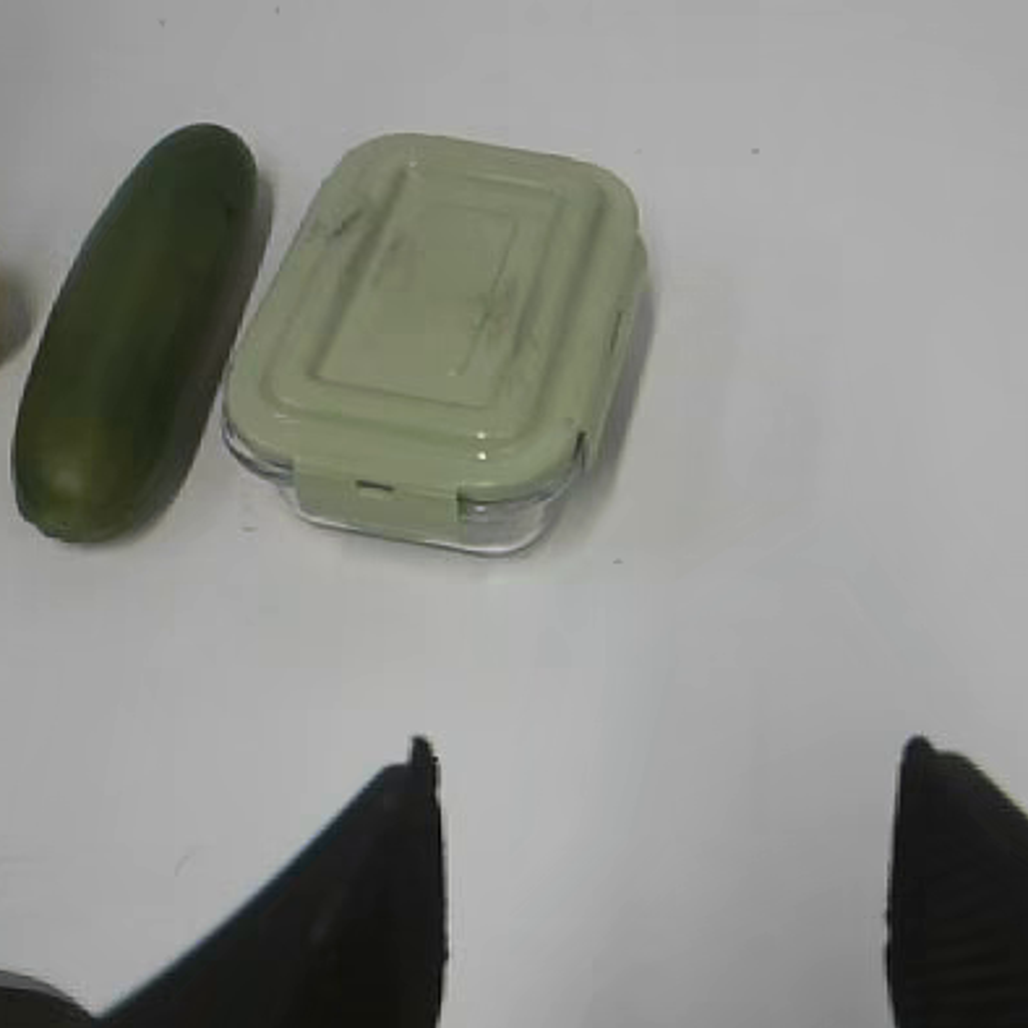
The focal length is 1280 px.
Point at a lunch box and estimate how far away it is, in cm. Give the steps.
Location: (439, 340)
Opposite edges: (264, 296), (626, 386)
Size in pixels = sqrt((626 - 264)**2 + (386 - 296)**2) = 373 px
Actual size ~ 11.1 cm
Depth = focal length * actual size / size in pixels = 1280 * 11.1 / 373 = 38.1 cm
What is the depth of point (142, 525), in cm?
40.3
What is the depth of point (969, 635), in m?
0.403
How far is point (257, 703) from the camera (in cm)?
37.2
